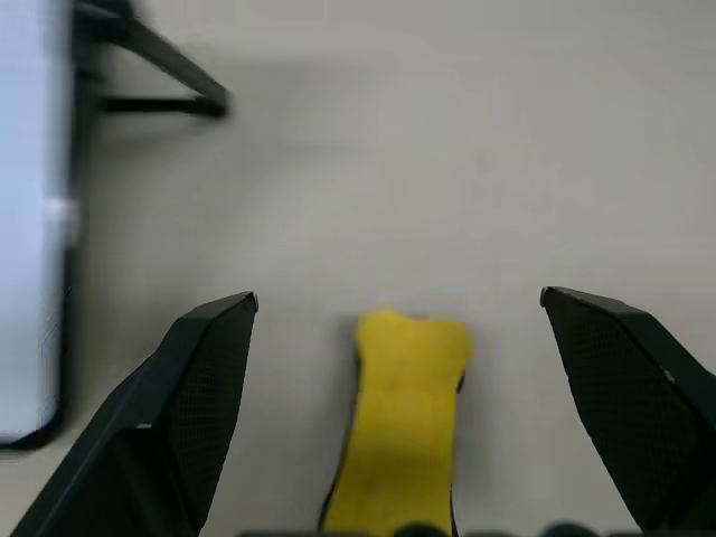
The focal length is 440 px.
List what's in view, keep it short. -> Gripper fingers, yellow object, pale dark-edged object, dark bracket-like piece, light surface
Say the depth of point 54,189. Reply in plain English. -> It's roughly 10.6 centimeters from the lens.
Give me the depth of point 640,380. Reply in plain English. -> Around 6.9 centimeters.
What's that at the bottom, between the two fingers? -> It's a yellow, elongated object with dark edges, but I can't tell exactly what it is.
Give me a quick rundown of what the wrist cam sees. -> The view looks down at a plain light-colored surface, with two black gripper fingers coming in from the lower left and lower right. A yellow object with dark edges sits between them at the bottom of the frame. On the left there's part of a pale, blurry object with a dark edge, and a dark angular bracket-like piece sticks out near the top.
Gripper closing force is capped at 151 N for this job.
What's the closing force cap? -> 151 N
